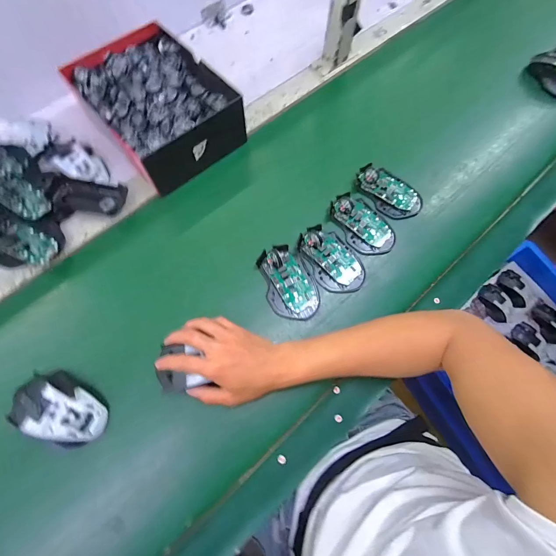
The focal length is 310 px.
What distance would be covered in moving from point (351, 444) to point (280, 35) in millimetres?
794

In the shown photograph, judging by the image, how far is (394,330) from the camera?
0.37 m

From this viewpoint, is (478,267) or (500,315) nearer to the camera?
(478,267)

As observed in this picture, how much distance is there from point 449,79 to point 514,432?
660 mm

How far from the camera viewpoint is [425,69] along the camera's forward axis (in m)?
0.64

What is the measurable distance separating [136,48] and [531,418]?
2.379 ft

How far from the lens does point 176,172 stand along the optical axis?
484mm

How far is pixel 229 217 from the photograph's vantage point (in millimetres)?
494

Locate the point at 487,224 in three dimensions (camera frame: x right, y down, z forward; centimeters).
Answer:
(33.8, -8.6, 49.8)

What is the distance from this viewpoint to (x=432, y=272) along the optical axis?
0.47 m

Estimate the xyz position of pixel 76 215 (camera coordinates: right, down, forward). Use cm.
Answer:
(-31.4, -9.8, 48.4)

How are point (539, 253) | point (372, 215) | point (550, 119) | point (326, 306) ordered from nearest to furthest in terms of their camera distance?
1. point (326, 306)
2. point (372, 215)
3. point (550, 119)
4. point (539, 253)

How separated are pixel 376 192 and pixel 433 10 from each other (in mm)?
514

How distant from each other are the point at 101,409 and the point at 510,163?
2.409ft

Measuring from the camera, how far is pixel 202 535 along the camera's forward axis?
0.36 m

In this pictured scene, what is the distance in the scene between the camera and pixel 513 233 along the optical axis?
19.05 inches

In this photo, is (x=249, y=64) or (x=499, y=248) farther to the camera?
(x=249, y=64)

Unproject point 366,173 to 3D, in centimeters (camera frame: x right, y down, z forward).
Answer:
(14.5, -17.1, 50.8)

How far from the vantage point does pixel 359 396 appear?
404 mm

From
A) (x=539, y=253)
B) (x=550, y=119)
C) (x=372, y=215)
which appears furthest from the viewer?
(x=539, y=253)

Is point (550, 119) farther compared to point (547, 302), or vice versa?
point (547, 302)

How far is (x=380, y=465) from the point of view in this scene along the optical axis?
425mm

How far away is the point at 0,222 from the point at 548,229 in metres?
1.78
